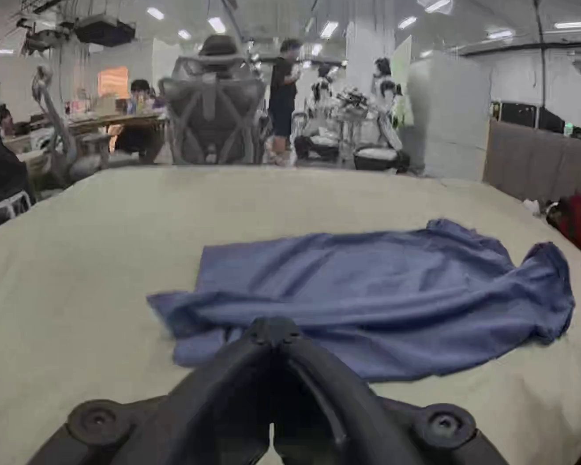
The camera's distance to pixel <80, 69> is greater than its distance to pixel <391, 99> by 1.57 meters.
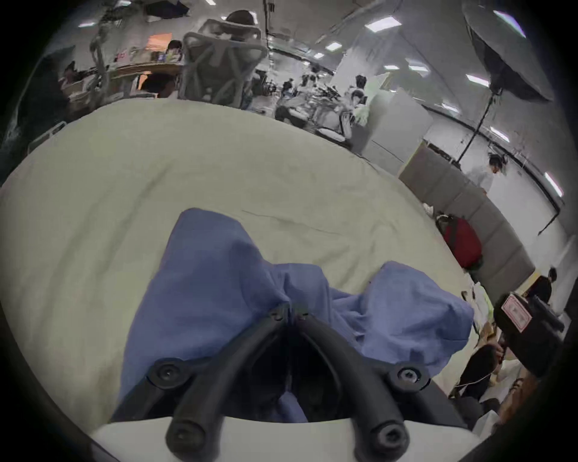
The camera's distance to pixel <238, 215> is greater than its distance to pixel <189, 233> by 0.08 meters.
